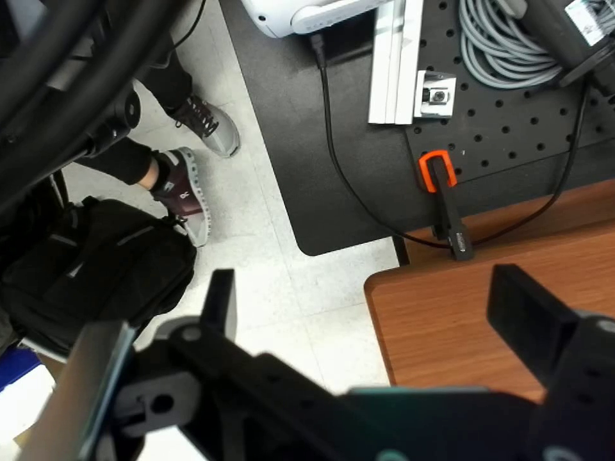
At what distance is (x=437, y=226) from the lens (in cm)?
50.3

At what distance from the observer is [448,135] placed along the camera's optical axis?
18.47 inches

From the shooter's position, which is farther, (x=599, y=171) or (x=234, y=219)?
(x=234, y=219)

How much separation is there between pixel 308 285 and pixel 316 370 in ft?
0.919

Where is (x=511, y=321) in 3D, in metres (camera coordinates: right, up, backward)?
(0.063, -0.028, -0.149)

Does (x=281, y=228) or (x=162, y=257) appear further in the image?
(x=281, y=228)

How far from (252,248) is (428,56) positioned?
0.999 metres

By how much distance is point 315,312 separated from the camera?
1.413 metres

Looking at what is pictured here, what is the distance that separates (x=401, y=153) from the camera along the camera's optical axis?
0.486m

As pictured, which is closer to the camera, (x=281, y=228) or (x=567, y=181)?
(x=567, y=181)

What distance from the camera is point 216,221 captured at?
1.379m

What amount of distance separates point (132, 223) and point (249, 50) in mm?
858

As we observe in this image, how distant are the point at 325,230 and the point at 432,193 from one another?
0.118 metres

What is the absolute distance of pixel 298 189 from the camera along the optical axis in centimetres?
51.0

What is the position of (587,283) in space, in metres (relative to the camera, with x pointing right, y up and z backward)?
(0.259, -0.049, -0.450)

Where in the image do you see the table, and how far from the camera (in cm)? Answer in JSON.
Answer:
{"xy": [450, 321], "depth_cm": 47.7}

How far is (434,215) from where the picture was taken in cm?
49.7

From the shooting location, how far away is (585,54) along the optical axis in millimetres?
405
